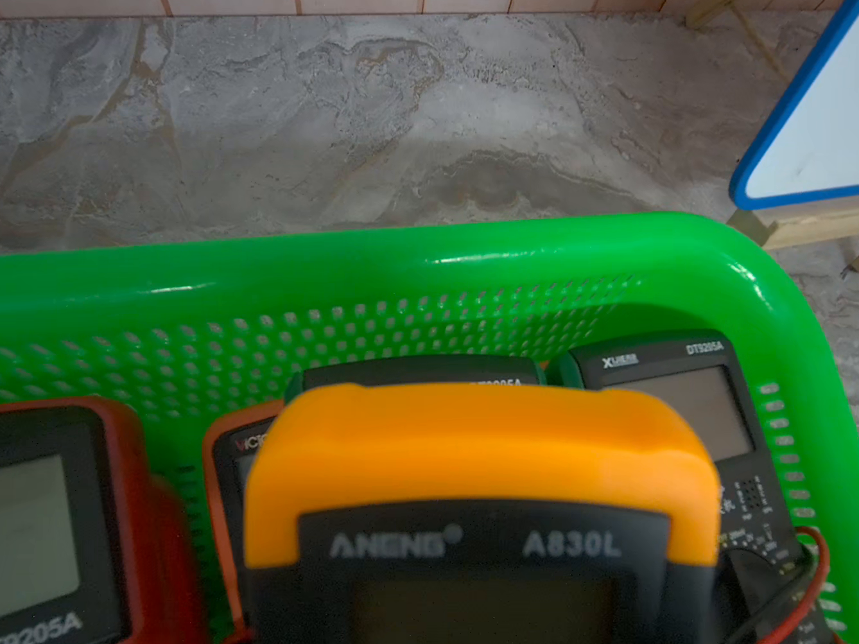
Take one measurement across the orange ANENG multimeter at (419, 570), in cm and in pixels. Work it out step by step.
Actual size ≈ 6.4 cm
Edges: (247, 570), (713, 570)
Size in pixels = 713 - 247 = 466 px
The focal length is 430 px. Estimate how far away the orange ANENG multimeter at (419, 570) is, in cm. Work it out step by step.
Distance = focal length × actual size / size in pixels = 430 × 6.4 / 466 = 5.9 cm
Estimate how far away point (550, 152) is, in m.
0.271
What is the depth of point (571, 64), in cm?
28.9
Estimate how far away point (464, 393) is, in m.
0.061
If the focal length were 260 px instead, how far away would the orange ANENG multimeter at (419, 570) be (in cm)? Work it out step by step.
Distance = focal length × actual size / size in pixels = 260 × 6.4 / 466 = 3.6 cm
